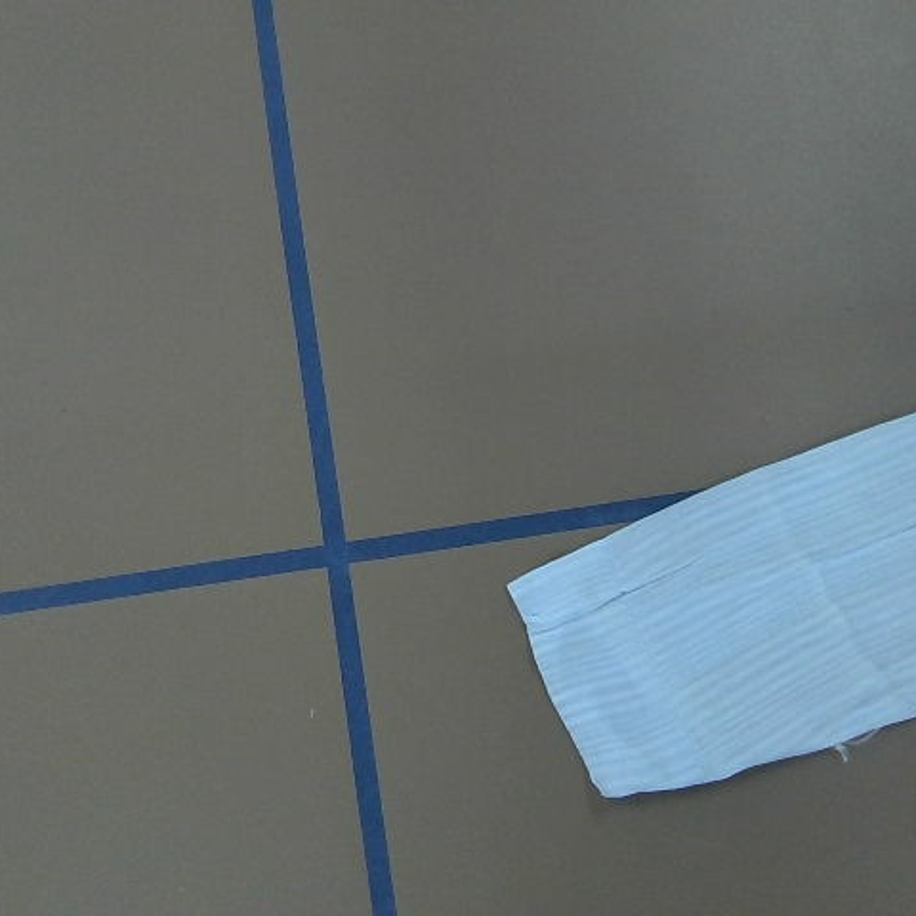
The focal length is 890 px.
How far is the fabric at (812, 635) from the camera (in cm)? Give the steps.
Physical size ≈ 12.1 cm
Edges: (754, 472), (849, 738)
Size in pixels = √((849 - 754)² + (738 - 472)²) = 282 px
Depth = focal length × physical size / size in pixels = 890 × 12.1 / 282 = 38.2 cm
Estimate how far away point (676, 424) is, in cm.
40.8
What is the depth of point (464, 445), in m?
0.41
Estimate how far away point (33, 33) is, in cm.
44.3
